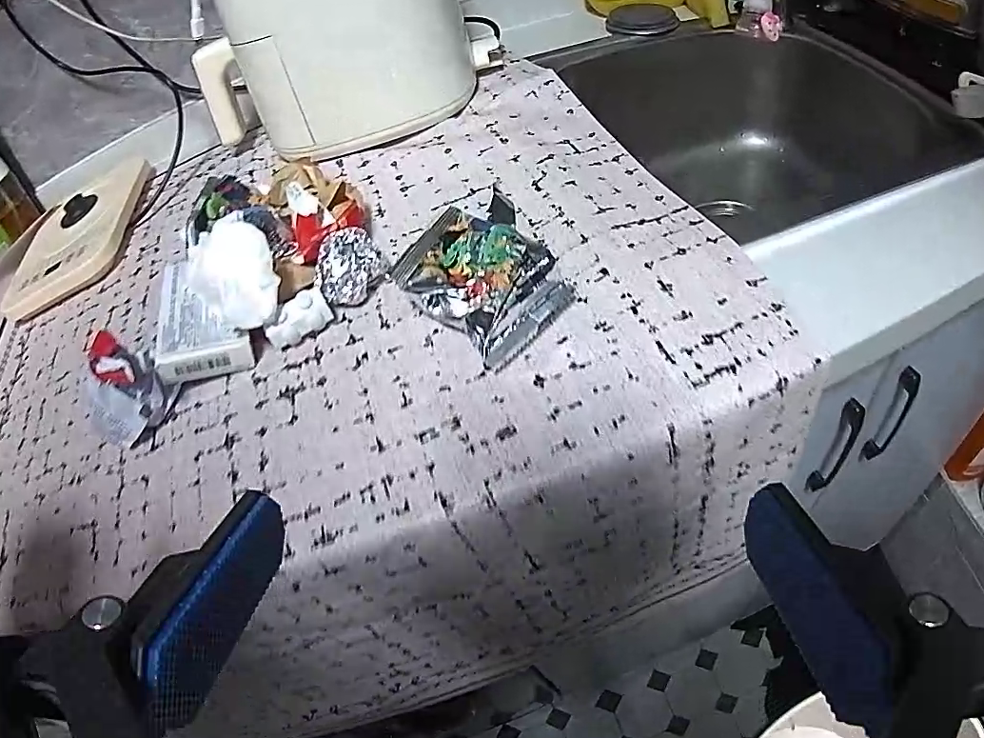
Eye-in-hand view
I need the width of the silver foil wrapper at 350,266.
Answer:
0.042 m wide.
